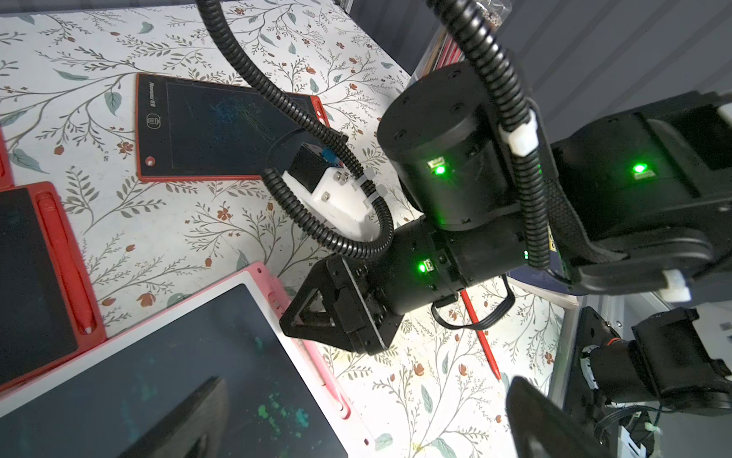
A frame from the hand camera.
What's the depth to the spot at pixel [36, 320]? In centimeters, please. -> 20 centimeters
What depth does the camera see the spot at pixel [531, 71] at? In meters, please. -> 0.52 meters
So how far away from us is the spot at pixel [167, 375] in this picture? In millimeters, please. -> 215 millimeters
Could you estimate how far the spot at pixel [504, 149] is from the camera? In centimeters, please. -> 12 centimeters
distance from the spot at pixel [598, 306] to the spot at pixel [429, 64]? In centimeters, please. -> 44 centimeters
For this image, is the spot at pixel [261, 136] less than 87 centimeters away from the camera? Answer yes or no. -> yes
